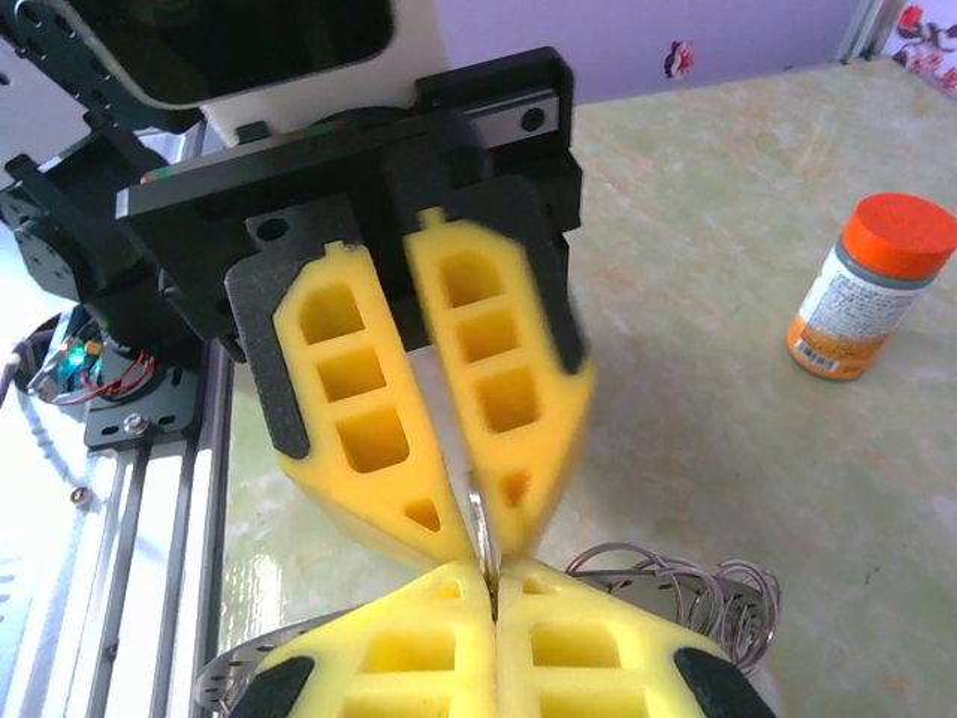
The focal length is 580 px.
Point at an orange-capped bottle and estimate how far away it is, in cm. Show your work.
Pixel: (899, 238)
Endpoints: (807, 368), (924, 201)
Apparent size = √((924 - 807)² + (368 - 201)²) = 204 px
Physical size ≈ 11.4 cm
Depth = focal length · physical size / apparent size = 580 · 11.4 / 204 = 32.4 cm
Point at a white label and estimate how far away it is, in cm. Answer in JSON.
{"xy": [848, 307], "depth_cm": 33.0}
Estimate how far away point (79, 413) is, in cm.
38.1
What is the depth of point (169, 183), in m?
0.116
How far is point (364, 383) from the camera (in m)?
0.107
